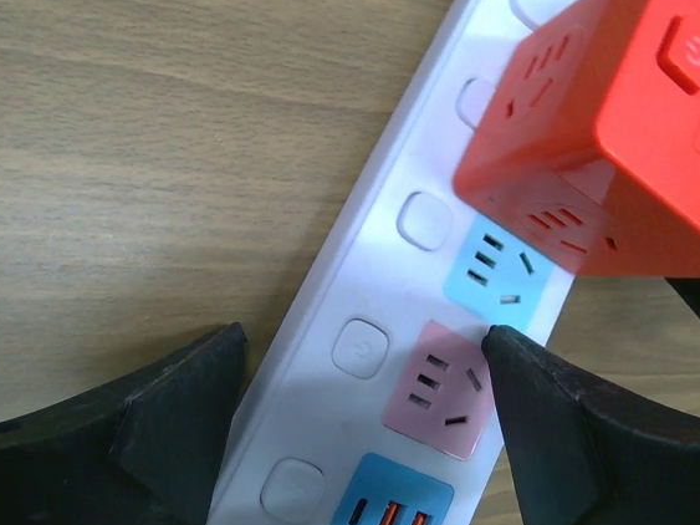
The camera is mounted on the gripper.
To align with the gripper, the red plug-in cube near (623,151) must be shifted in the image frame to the left.
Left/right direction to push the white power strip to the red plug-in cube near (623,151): right.
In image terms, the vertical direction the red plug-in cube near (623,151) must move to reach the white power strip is down.
